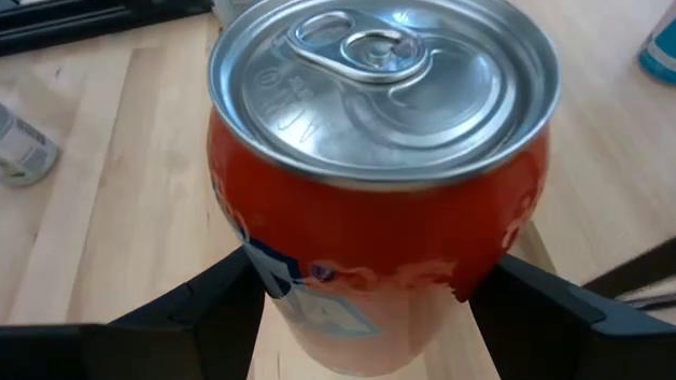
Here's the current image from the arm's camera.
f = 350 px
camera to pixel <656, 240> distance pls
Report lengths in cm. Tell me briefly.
Along the camera's viewing axis, pixel <656, 240> is 18.8 centimetres out.
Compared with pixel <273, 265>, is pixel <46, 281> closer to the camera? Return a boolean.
False
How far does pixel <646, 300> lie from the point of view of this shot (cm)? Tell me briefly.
Pixel <646, 300> sits 18.1 centimetres from the camera.
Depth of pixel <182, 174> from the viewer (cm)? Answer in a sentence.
Seen from the camera, pixel <182, 174> lies at a depth of 30.8 centimetres.
